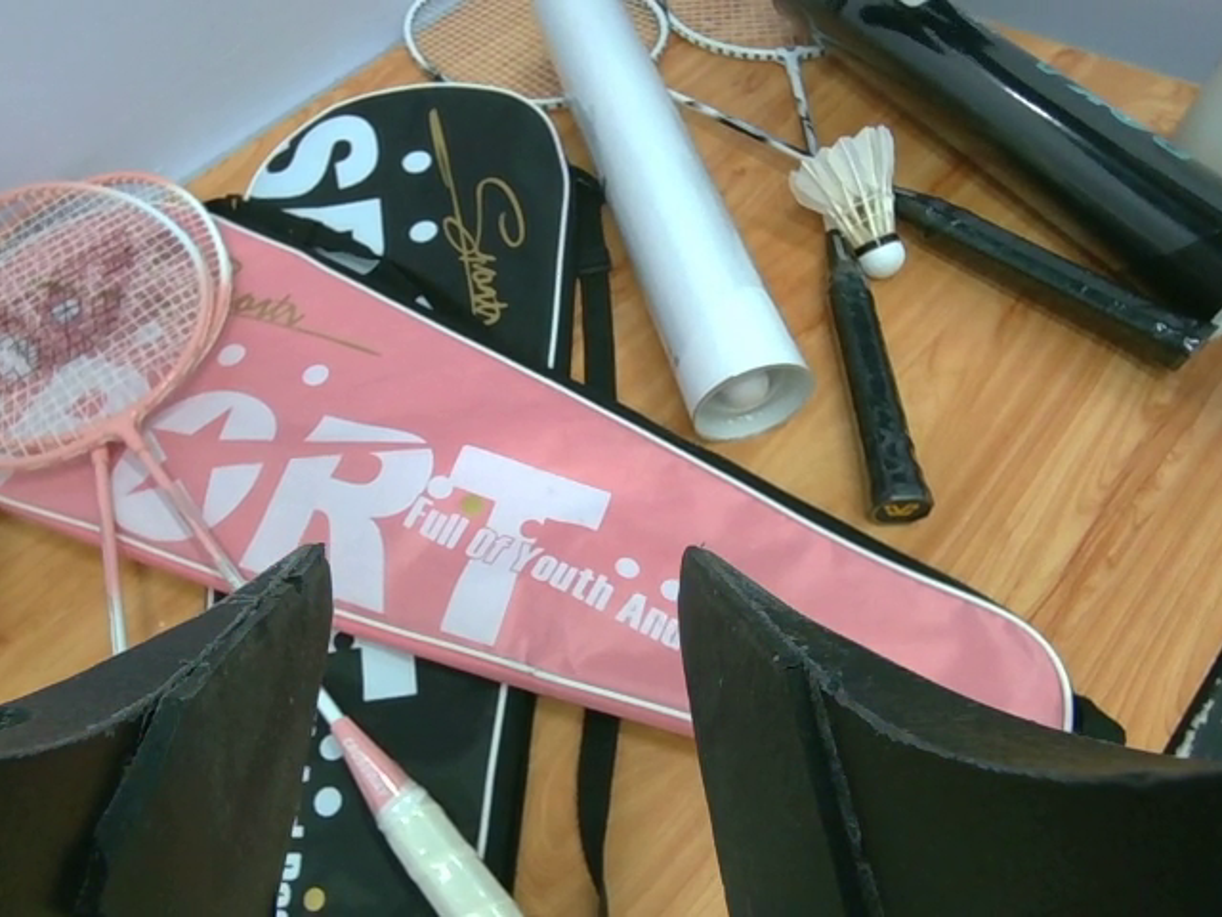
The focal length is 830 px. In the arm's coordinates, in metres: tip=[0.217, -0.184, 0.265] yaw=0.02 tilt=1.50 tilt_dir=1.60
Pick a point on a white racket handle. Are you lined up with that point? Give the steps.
White racket handle: at (421, 845)
Where the gripper would land if lowered vertically: (586, 839)
Gap right in the image ≈ -0.066 m
Gap up in the image ≈ -0.007 m
Image right, in the arm's axes = (cos(yaw), sin(yaw)) = (cos(0.02), sin(0.02)) = (1.000, 0.020)
Image up, in the arm's axes = (-sin(yaw), cos(yaw)) = (-0.020, 1.000)
Move = gap right × image right + gap up × image up = -0.066 × (1.000, 0.020) + (-0.007) × (-0.020, 1.000) = (-0.066, -0.008) m
Goal = tip + move = (0.217, -0.184) + (-0.066, -0.008) = (0.151, -0.192) m
Length of the move = √((-0.066)² + (-0.008)²) = 0.066 m
Lined up (within 0.02 m)? 0.066 ≥ 0.02, so no
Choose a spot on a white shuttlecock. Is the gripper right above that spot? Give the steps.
White shuttlecock: at (842, 182)
Where the gripper would land if lowered vertically: (586, 839)
Gap right in the image ≈ 0.176 m
Gap up in the image ≈ 0.359 m
Image right, in the arm's axes = (cos(yaw), sin(yaw)) = (cos(0.02), sin(0.02)) = (1.000, 0.020)
Image up, in the arm's axes = (-sin(yaw), cos(yaw)) = (-0.020, 1.000)
Move = gap right × image right + gap up × image up = 0.176 × (1.000, 0.020) + 0.359 × (-0.020, 1.000) = (0.169, 0.363) m
Goal = tip + move = (0.217, -0.184) + (0.169, 0.363) = (0.386, 0.179) m
Length of the move = √(0.169² + 0.363²) = 0.400 m
Lined up (within 0.02 m)? 0.400 ≥ 0.02, so no
